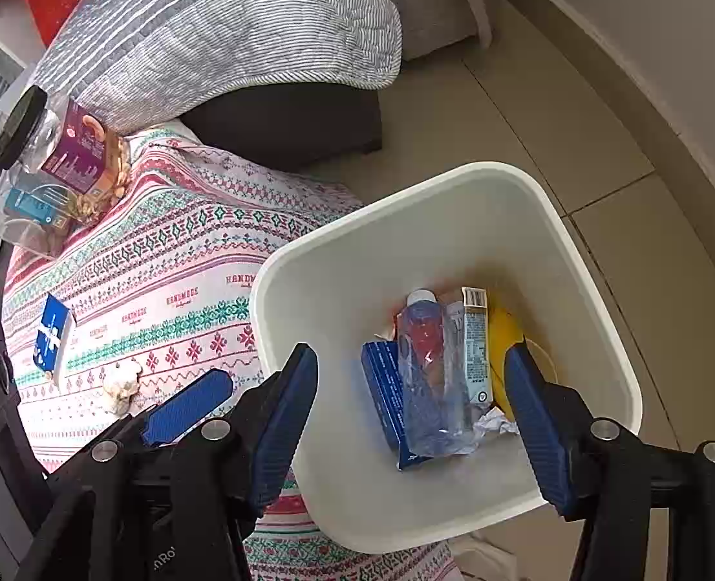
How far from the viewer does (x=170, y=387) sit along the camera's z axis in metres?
0.308

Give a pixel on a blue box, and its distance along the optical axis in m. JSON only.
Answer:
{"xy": [384, 402], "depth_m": 0.394}

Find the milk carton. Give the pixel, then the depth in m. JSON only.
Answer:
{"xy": [475, 343], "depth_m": 0.372}

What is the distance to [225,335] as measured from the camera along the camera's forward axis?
0.295m

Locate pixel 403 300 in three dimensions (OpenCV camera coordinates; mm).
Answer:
(48, 10, 413)

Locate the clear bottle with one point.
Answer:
(433, 382)

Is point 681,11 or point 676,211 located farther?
point 676,211

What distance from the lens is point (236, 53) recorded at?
0.332 metres

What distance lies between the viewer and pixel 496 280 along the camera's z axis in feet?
1.272

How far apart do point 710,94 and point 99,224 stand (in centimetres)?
72.1

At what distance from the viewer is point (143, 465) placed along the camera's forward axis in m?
0.073

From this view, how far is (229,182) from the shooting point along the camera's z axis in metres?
0.430

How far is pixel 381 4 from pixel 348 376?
1.287 feet

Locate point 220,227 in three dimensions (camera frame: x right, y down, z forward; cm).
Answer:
(-12.0, -5.2, 32.8)

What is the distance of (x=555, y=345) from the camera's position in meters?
0.328

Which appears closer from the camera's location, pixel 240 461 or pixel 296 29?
pixel 240 461

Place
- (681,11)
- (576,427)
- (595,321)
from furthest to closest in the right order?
(681,11)
(595,321)
(576,427)

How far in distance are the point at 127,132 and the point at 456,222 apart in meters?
0.417

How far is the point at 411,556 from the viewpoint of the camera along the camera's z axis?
291 mm

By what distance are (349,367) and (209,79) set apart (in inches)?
13.25
